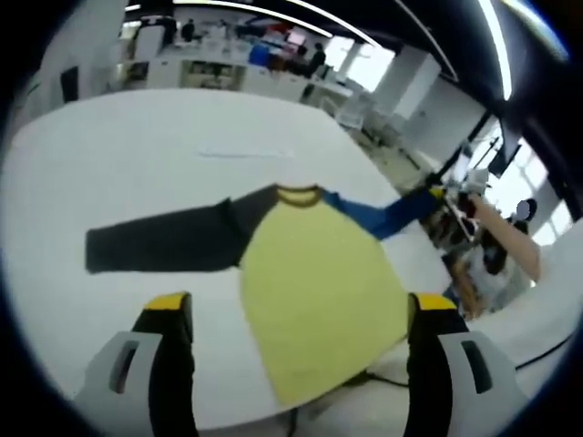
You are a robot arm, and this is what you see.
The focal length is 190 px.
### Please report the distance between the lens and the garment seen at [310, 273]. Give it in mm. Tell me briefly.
Close to 351 millimeters.

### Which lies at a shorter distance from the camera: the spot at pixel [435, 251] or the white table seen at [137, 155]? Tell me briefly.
The nearer one is the white table seen at [137, 155].

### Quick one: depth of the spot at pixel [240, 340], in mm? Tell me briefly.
I'd estimate 228 millimeters.

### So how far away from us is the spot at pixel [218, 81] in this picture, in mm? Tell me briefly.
2949 millimeters or so.

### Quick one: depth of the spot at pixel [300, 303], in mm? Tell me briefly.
I'd say 304 millimeters.

